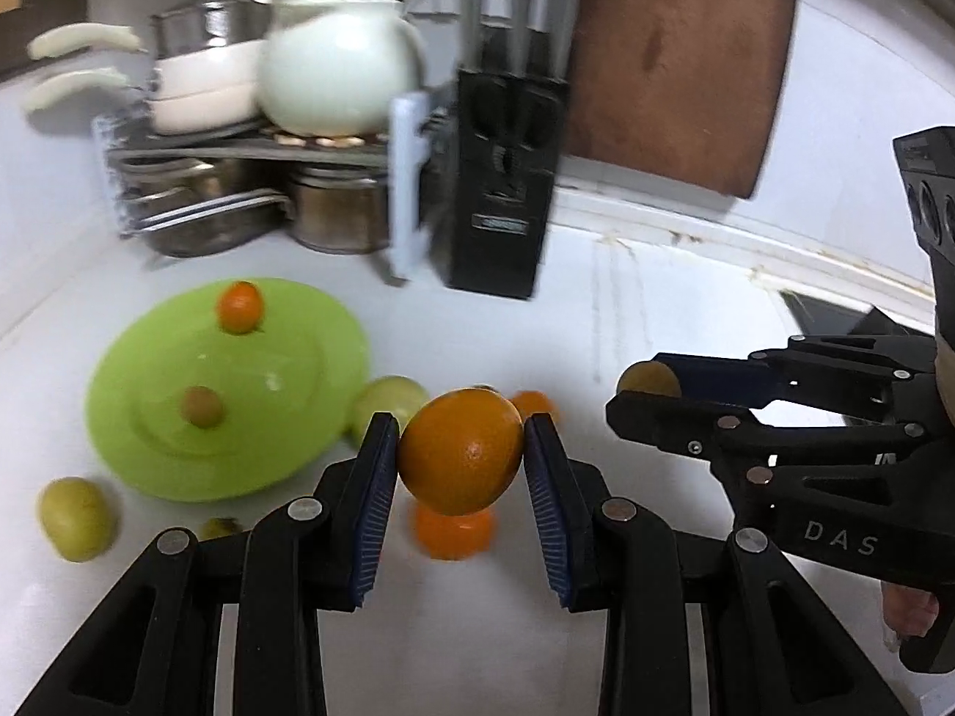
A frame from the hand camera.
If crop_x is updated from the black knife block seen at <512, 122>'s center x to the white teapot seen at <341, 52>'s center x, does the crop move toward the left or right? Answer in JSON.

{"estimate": "left"}

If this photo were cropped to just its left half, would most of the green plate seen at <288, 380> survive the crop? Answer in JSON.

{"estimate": "yes"}

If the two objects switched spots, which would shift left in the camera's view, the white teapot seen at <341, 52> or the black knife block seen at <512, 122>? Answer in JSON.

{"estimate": "the black knife block"}

